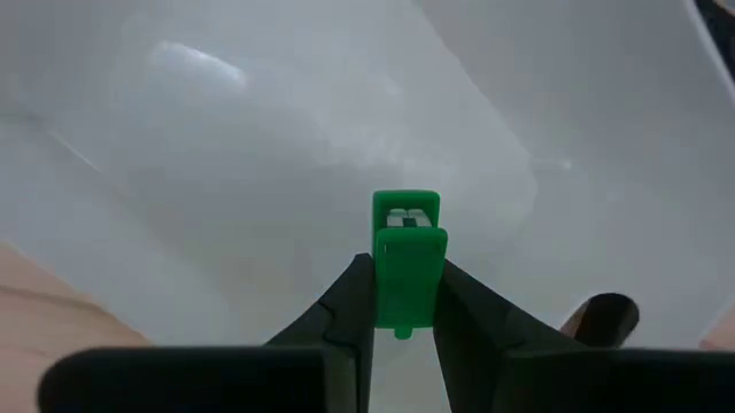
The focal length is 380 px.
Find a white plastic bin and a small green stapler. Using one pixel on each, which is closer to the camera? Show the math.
White plastic bin: at (230, 172), depth ≈ 14.0 cm
Small green stapler: at (405, 263), depth ≈ 9.0 cm
Comparison: 9.0 < 14.0
Answer: small green stapler
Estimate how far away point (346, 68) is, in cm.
14.4
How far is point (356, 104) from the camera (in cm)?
14.8
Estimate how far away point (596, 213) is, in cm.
17.7
